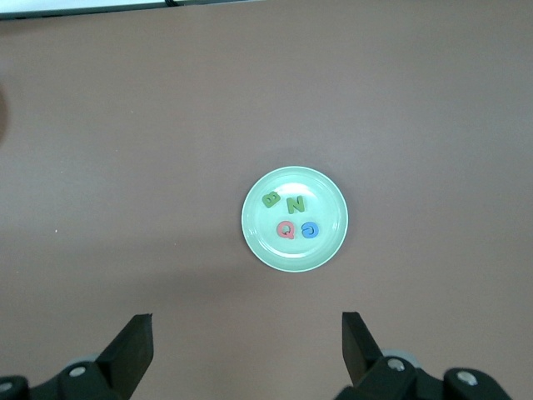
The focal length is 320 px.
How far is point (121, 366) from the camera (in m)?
0.117
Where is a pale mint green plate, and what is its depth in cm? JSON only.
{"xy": [295, 210], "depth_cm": 61.8}
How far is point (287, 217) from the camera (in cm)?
61.9
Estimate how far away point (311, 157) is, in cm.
61.9
